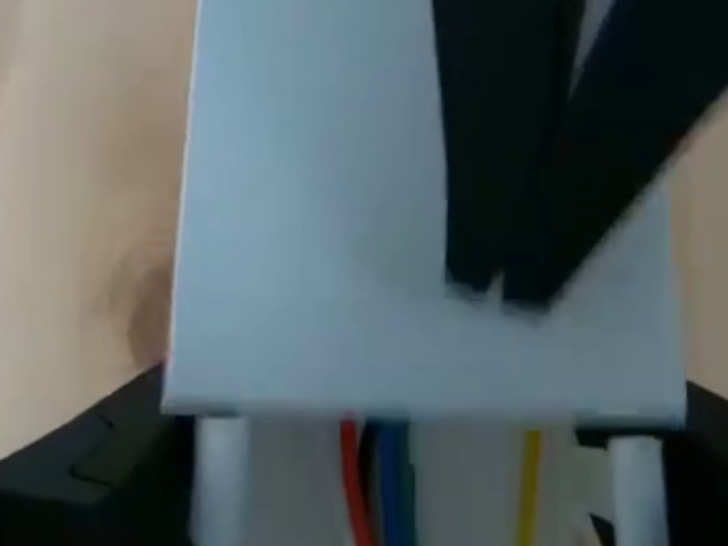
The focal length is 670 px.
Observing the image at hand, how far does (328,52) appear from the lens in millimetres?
81

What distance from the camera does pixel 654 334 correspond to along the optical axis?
7.7cm

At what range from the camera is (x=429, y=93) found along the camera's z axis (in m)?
0.080

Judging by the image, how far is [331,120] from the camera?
80 mm

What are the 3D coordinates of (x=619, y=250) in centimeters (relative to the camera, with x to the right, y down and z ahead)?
(3.0, -0.3, 7.8)

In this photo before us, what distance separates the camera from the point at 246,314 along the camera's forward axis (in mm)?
75

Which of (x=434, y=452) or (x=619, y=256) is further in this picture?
(x=434, y=452)

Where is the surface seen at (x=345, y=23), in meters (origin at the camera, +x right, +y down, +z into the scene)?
(-0.002, -0.031, 0.082)

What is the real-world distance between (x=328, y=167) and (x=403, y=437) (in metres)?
0.056

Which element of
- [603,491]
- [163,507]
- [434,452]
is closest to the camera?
[163,507]

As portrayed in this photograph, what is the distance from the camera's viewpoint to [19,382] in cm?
11.8

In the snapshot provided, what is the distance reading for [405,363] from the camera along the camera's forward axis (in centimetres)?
7.5

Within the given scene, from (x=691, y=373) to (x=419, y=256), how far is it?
6.3 cm

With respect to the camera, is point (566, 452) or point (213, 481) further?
point (566, 452)

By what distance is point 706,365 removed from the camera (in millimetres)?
114

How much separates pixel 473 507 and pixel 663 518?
0.042 metres

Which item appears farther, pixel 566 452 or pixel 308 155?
pixel 566 452

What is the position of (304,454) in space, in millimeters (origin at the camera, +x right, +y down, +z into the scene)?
(-10, 31, 115)

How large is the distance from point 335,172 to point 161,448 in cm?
3.6

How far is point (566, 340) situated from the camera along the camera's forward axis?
7.6cm

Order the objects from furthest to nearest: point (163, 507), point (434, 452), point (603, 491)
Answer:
point (434, 452) → point (603, 491) → point (163, 507)

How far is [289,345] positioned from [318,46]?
0.120 ft

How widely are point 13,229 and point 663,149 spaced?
0.114 metres
